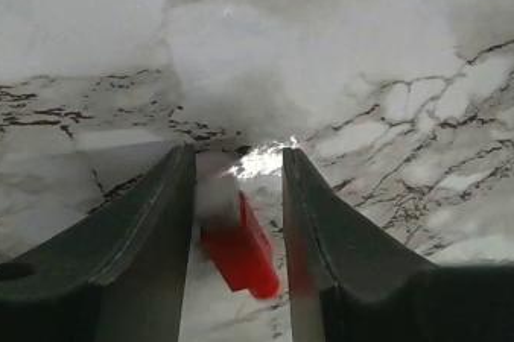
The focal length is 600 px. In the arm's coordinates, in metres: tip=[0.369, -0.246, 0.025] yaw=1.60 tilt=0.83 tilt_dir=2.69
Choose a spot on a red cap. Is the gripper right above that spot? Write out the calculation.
Red cap: pixel (239, 248)
Going straight down, the gripper lands at: (223, 154)
Gap right in the image ≈ 0.001 m
Gap up in the image ≈ -0.023 m
Image right, in the arm's axes = (cos(yaw), sin(yaw)) = (cos(1.60), sin(1.60)) = (-0.029, 1.000)
Image up, in the arm's axes = (-sin(yaw), cos(yaw)) = (-1.000, -0.029)
Move = gap right × image right + gap up × image up = 0.001 × (-0.029, 1.000) + (-0.023) × (-1.000, -0.029) = (0.023, 0.002) m
Target = tip + move = (0.369, -0.246) + (0.023, 0.002) = (0.392, -0.244) m
Length of the move = √(0.023² + 0.002²) = 0.023 m
Lined up (within 0.02 m)? 0.023 ≥ 0.02, so no
